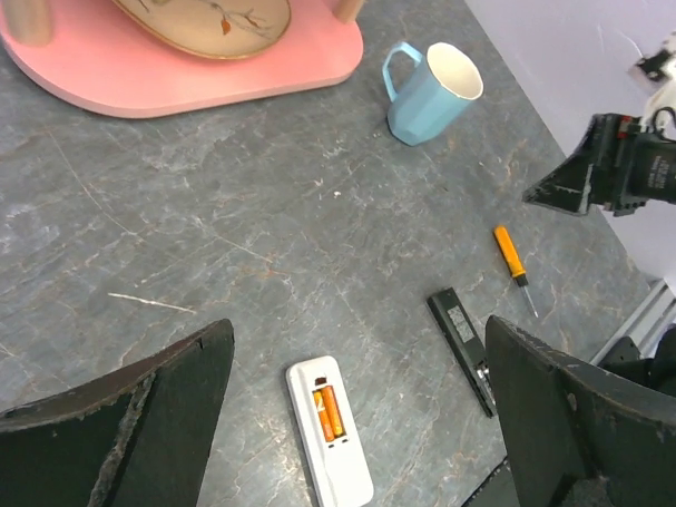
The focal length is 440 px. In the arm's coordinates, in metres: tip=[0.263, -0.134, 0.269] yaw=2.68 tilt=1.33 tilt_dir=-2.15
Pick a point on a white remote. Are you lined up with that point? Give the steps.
White remote: pixel (330, 449)
Going straight down, the gripper lands at: (218, 412)
Offset right in the picture ≈ 0.093 m
Offset up in the picture ≈ -0.027 m
Picture right, in the arm's axes = (cos(yaw), sin(yaw)) = (cos(2.68), sin(2.68)) = (-0.895, 0.445)
Picture up, in the arm's axes = (-sin(yaw), cos(yaw)) = (-0.445, -0.895)
Move = offset right × picture right + offset up × picture up = 0.093 × (-0.895, 0.445) + (-0.027) × (-0.445, -0.895) = (-0.071, 0.066) m
Goal = tip + move = (0.263, -0.134) + (-0.071, 0.066) = (0.192, -0.068) m
Distance to move = √((-0.071)² + 0.066²) = 0.097 m
Lined up (within 0.02 m)? 0.097 ≥ 0.02, so no
